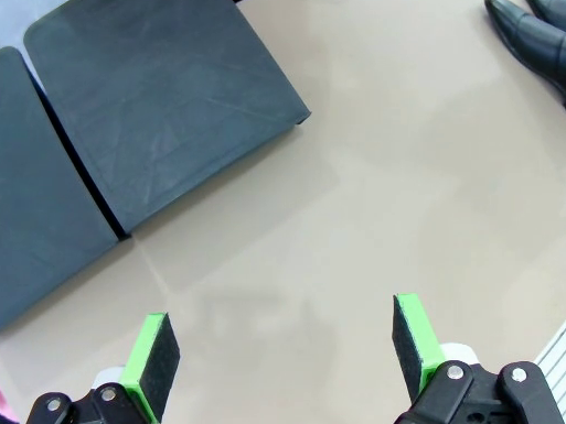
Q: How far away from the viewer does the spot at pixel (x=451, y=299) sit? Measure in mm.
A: 409 millimeters.
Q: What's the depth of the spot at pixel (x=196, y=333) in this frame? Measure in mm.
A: 388 millimeters.
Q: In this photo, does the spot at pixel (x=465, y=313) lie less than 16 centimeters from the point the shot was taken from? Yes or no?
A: No.
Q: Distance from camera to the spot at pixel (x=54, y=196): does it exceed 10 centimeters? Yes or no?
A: Yes.
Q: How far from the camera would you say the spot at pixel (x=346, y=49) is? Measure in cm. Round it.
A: 48 centimeters.
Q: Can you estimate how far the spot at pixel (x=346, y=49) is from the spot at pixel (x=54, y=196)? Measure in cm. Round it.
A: 38 centimeters.
